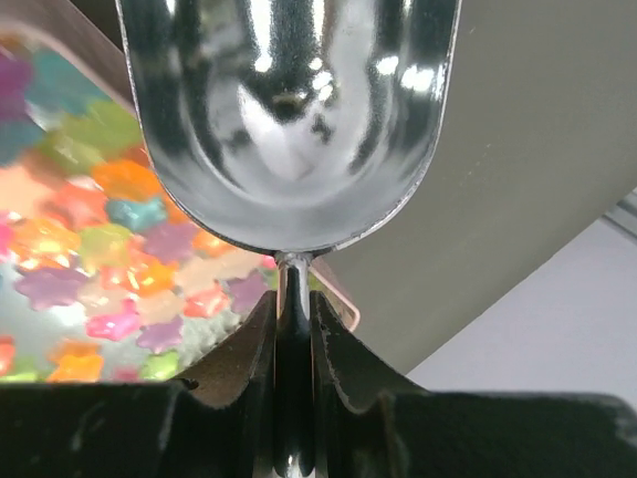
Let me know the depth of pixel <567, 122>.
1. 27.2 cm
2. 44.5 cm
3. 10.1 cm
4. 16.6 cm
1
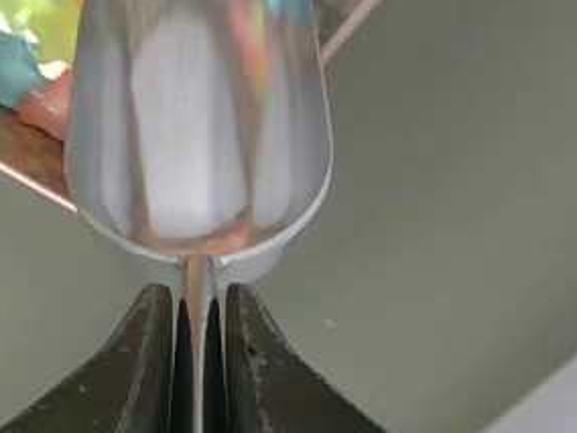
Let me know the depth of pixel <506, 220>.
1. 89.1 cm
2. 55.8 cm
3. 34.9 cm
3
